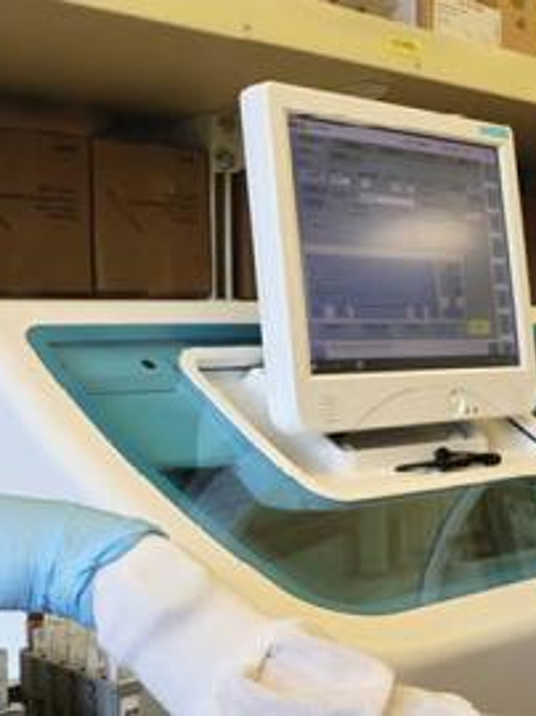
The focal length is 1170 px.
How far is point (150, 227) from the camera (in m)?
1.71
